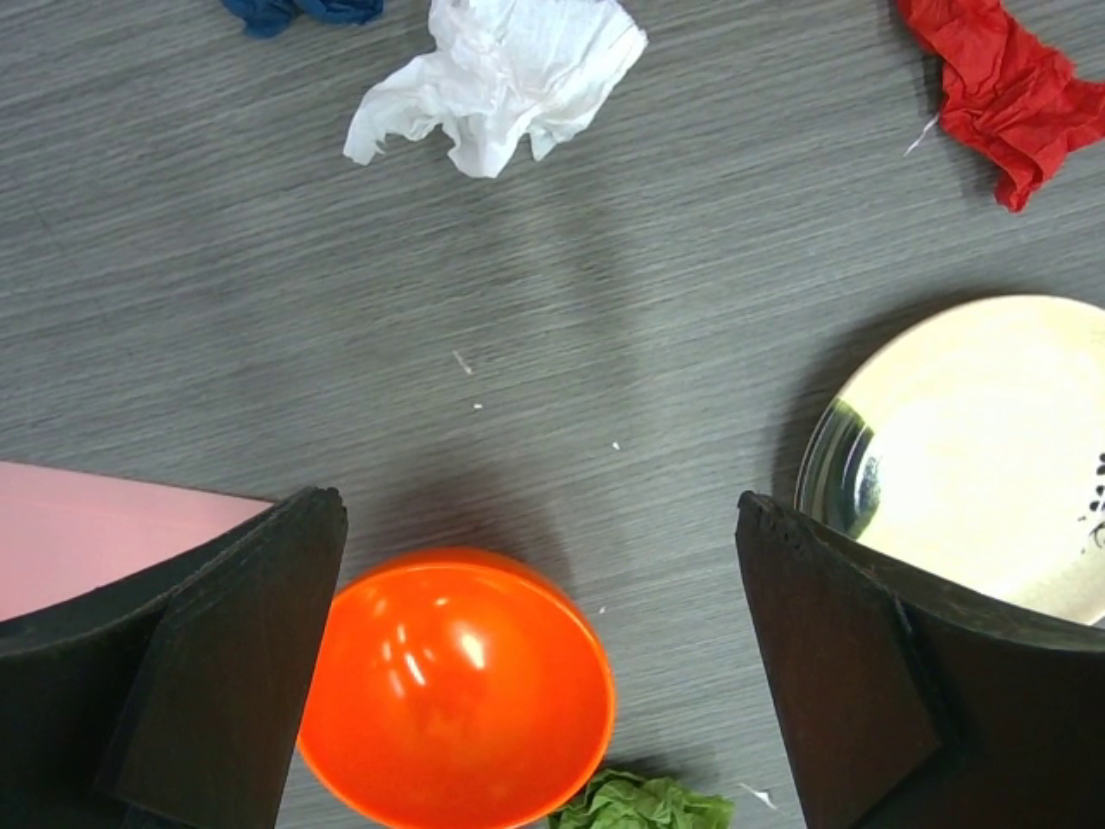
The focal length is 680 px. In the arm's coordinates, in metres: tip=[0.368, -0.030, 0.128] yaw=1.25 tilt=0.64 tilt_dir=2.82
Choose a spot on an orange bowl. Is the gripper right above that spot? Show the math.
Orange bowl: at (453, 684)
Spot straight below the gripper: (541, 396)
Gap right in the picture ≈ -0.034 m
Gap up in the picture ≈ -0.107 m
Picture right, in the arm's axes = (cos(yaw), sin(yaw)) = (cos(1.25), sin(1.25)) = (0.315, 0.949)
Picture up, in the arm's axes = (-sin(yaw), cos(yaw)) = (-0.949, 0.315)
Move = gap right × picture right + gap up × picture up = -0.034 × (0.315, 0.949) + (-0.107) × (-0.949, 0.315) = (0.091, -0.066) m
Target = tip + move = (0.368, -0.030) + (0.091, -0.066) = (0.459, -0.096) m
Distance to move = √(0.091² + (-0.066)²) = 0.112 m
Lined up (within 0.02 m)? 0.112 ≥ 0.02, so no
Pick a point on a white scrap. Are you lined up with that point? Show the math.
White scrap: at (498, 78)
Spot straight below the gripper: (541, 396)
Gap right in the picture ≈ -0.013 m
Gap up in the picture ≈ 0.104 m
Picture right, in the arm's axes = (cos(yaw), sin(yaw)) = (cos(1.25), sin(1.25)) = (0.315, 0.949)
Picture up, in the arm's axes = (-sin(yaw), cos(yaw)) = (-0.949, 0.315)
Move = gap right × picture right + gap up × picture up = -0.013 × (0.315, 0.949) + 0.104 × (-0.949, 0.315) = (-0.103, 0.020) m
Target = tip + move = (0.368, -0.030) + (-0.103, 0.020) = (0.265, -0.010) m
Distance to move = √((-0.103)² + 0.020²) = 0.105 m
Lined up (within 0.02 m)? 0.105 ≥ 0.02, so no
